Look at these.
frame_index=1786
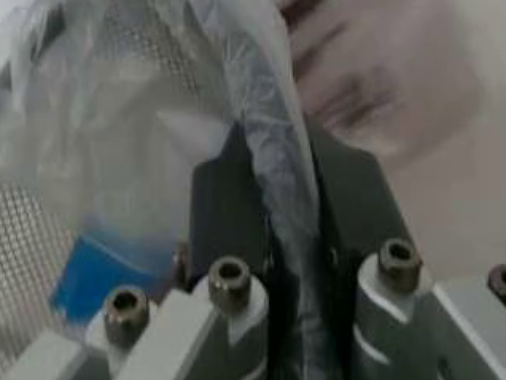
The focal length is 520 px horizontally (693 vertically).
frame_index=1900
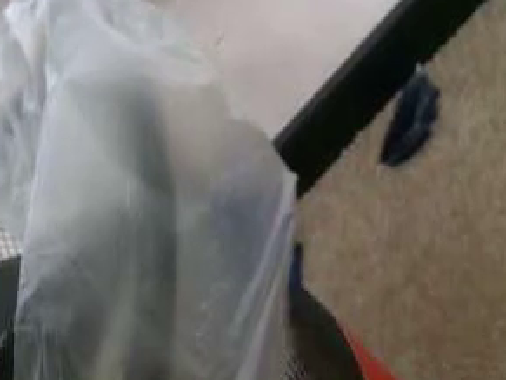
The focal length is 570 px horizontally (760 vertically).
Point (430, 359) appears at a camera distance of 36.2 centimetres.
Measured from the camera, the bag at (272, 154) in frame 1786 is 11.1 centimetres away.
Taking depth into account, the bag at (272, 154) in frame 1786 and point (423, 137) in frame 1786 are 29.0 centimetres apart.
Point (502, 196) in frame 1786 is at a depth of 41.0 centimetres.
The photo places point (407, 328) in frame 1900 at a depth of 38.4 centimetres.
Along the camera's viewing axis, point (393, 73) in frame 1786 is 36.4 centimetres out.
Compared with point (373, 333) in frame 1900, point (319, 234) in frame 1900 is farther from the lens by 7.5 centimetres.
